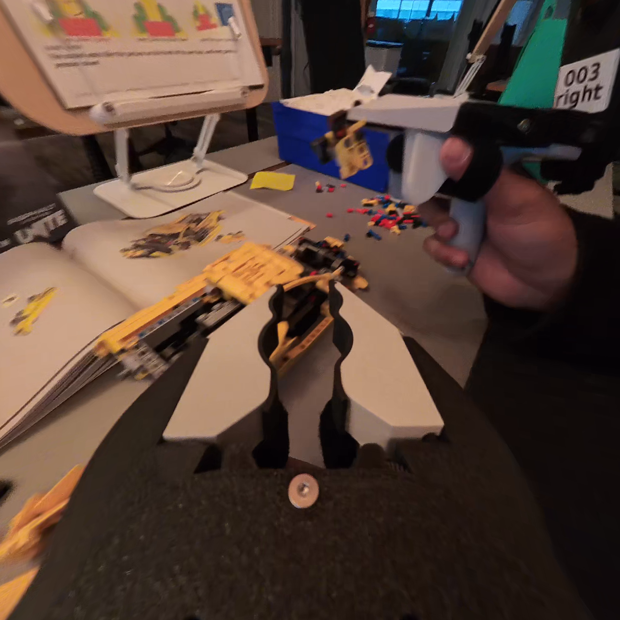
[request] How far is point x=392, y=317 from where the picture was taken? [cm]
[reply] 27.9
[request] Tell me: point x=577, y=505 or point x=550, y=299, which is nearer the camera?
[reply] point x=577, y=505
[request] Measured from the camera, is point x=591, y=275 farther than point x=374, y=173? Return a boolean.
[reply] false
